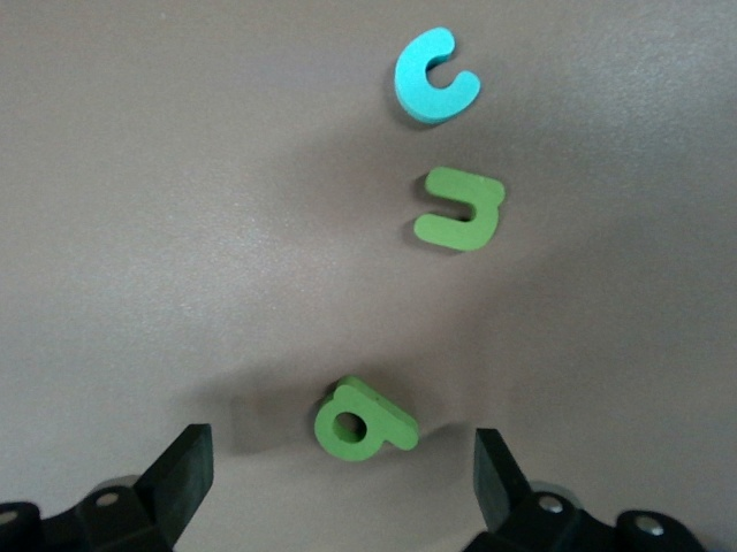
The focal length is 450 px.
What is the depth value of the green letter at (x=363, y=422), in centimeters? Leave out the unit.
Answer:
15.5
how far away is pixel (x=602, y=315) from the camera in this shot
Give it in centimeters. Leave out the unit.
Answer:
14.7
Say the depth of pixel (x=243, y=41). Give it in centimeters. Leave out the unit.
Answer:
13.9
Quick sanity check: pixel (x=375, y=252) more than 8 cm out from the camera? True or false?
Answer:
true
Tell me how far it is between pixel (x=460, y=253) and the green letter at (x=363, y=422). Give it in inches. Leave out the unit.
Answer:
2.6
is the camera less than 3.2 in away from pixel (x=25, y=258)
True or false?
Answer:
false
